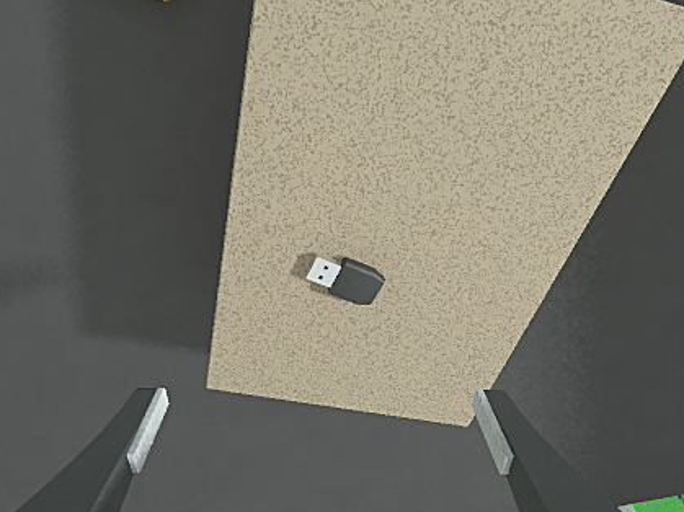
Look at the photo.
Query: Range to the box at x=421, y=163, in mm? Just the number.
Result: 164
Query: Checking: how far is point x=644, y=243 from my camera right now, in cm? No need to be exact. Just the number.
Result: 29
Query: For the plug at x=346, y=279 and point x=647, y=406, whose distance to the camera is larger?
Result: point x=647, y=406
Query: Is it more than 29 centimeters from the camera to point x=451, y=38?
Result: No
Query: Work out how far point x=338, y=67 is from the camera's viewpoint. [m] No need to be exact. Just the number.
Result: 0.15
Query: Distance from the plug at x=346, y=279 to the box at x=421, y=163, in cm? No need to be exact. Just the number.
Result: 6
